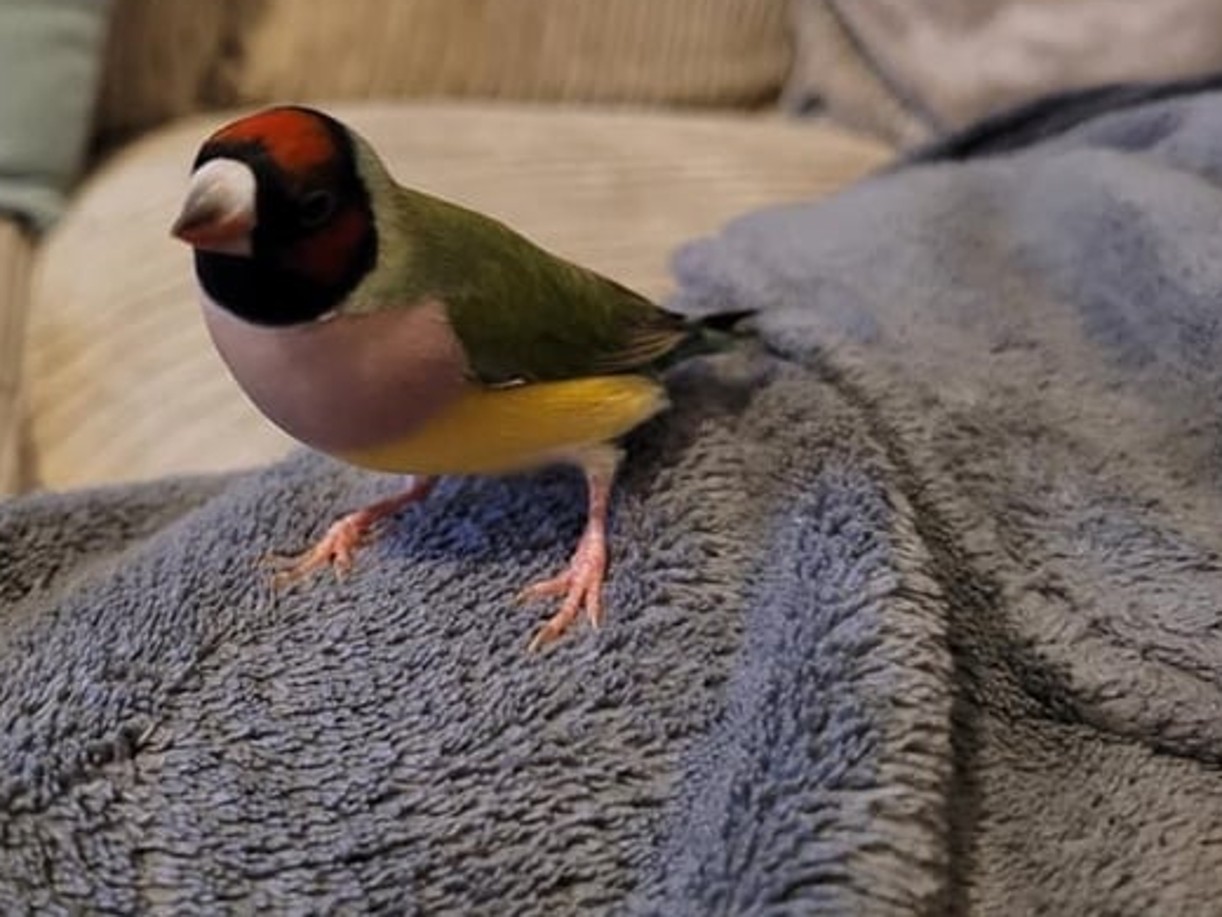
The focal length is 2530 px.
1. Report the point-to-point distance between the point at (330,605) and the small bird at (421,332).
About 5.5 centimetres.
2. Range to the small bird?
Around 43.3 centimetres.
3. What's the range from the camera to the point at (1103,666)?
Estimated at 43.8 centimetres.
4. The point at (210,744) and the point at (309,170): distance?
9.8 centimetres
